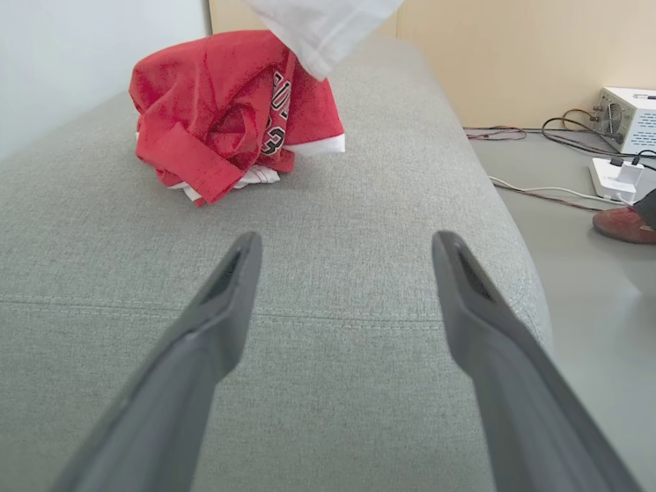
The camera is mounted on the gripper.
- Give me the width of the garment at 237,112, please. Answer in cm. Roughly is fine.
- 15 centimeters.
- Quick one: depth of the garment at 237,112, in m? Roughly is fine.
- 0.31 meters.
